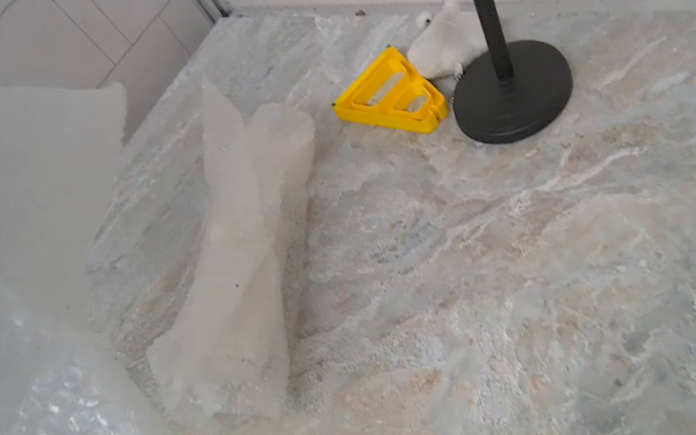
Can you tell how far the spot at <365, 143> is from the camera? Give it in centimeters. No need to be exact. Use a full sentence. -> The camera sees the spot at <365, 143> at a depth of 59 cm.
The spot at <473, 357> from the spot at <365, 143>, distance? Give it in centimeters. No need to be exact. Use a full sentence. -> Going straight from the spot at <473, 357> to the spot at <365, 143> covers 27 cm.
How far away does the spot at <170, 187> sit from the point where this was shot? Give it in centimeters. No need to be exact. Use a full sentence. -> The distance between the lens and the spot at <170, 187> is 71 cm.
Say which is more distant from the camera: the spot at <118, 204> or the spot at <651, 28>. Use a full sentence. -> Of the spot at <118, 204> and the spot at <651, 28>, the one with the larger depth is the spot at <118, 204>.
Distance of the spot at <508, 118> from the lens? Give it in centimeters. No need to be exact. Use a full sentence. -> From the lens, the spot at <508, 118> is about 50 cm away.
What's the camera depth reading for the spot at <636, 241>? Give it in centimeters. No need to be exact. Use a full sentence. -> The distance between the lens and the spot at <636, 241> is 38 cm.
